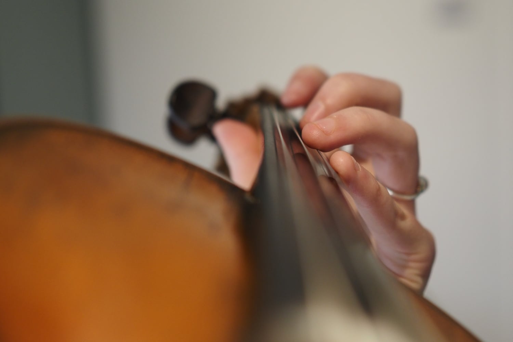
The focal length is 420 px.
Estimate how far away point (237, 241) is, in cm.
10.1
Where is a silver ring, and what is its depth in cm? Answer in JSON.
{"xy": [412, 196], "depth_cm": 20.2}
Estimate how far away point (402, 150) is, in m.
0.186
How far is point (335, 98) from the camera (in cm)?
20.8
